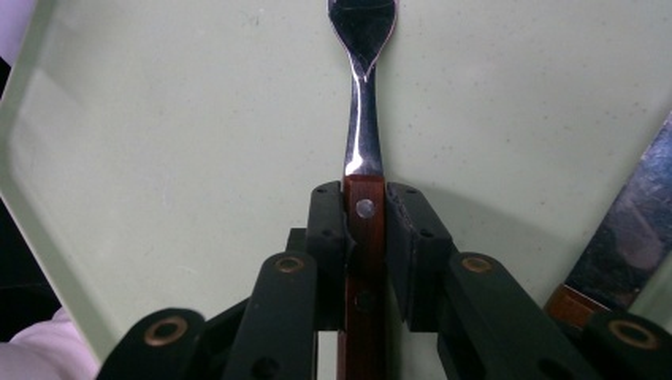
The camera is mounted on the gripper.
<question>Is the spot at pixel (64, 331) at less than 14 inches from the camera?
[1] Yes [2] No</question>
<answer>1</answer>
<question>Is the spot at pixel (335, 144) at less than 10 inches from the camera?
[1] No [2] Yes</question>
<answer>2</answer>
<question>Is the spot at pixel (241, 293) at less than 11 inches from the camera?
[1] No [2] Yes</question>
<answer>2</answer>
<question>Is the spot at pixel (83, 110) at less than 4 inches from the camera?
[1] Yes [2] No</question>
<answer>2</answer>
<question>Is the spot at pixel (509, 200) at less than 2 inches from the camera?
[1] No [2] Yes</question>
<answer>1</answer>
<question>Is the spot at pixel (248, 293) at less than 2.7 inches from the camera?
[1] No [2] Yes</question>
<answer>1</answer>
